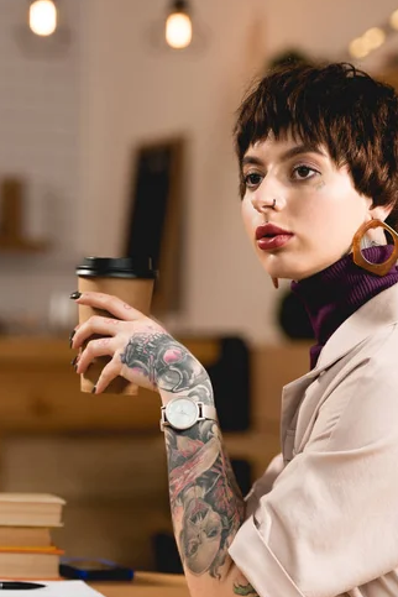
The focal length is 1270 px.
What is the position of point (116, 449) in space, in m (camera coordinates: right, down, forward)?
(-0.25, 0.47, 3.92)

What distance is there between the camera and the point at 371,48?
4.43 meters

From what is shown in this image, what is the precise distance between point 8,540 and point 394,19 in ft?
9.03

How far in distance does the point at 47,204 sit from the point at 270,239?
629 cm

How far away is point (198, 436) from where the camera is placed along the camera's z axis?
1.44 m

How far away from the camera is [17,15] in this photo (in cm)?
755

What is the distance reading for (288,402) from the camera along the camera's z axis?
1.56 meters

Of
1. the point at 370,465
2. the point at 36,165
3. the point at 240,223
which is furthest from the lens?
the point at 36,165

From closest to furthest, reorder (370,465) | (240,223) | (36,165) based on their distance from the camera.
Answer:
(370,465) < (240,223) < (36,165)

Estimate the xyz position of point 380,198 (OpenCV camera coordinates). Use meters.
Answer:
(0.22, -0.12, 1.51)

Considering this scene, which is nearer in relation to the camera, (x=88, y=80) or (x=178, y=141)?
(x=178, y=141)

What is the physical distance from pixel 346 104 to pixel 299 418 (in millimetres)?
376

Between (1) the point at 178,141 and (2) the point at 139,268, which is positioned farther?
(1) the point at 178,141

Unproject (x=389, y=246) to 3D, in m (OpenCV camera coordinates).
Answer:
(0.23, -0.06, 1.50)

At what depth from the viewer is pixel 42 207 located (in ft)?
25.2

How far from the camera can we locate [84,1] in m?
7.78

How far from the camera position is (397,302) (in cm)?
146

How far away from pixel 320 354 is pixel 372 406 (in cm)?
16

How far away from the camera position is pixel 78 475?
3.84 meters

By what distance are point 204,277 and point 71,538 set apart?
2.85 meters

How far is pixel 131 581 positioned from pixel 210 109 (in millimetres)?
4673

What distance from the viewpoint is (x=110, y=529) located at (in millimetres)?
3784

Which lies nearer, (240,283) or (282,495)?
(282,495)
